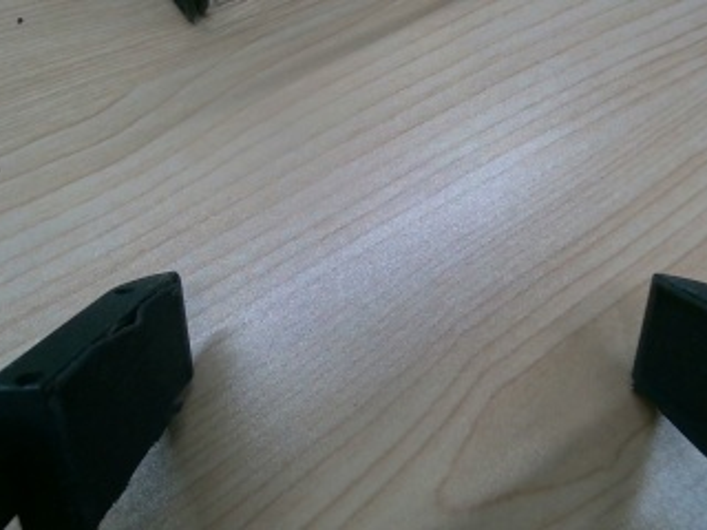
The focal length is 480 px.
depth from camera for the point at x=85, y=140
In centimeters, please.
From the lens, the point at x=85, y=140 is about 12.8 centimeters away.
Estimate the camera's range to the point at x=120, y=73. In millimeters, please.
In camera coordinates, the point at x=120, y=73 has a depth of 139 millimeters.
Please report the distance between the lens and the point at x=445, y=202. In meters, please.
In camera coordinates, the point at x=445, y=202 has a depth of 0.117 meters.
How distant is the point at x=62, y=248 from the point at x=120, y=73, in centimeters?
Taking depth into account, the point at x=120, y=73 and the point at x=62, y=248 are 5.7 centimeters apart.
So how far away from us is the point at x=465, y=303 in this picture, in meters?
From where the picture was taken, the point at x=465, y=303 is about 0.106 meters away.
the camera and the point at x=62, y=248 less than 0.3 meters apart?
Yes
